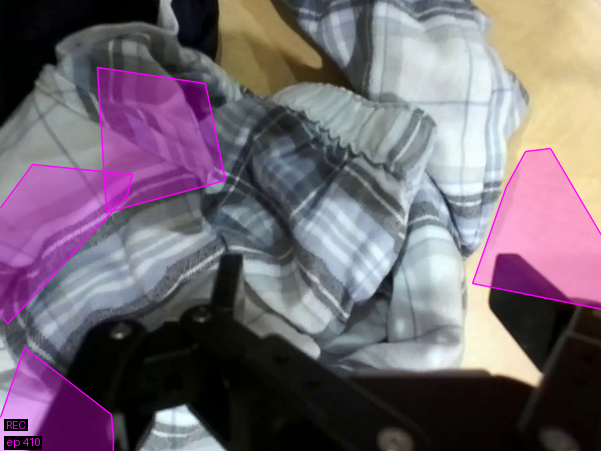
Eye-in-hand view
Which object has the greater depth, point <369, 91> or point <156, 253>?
Point <369, 91>
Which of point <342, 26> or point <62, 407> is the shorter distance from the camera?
Point <62, 407>
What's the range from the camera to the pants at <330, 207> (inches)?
9.1 inches
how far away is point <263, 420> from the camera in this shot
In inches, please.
3.9 inches
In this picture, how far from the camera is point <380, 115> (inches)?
9.7 inches
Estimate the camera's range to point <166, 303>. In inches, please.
8.3 inches
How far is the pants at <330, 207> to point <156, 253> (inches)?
3.4 inches
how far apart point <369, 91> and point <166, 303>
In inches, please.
6.1 inches
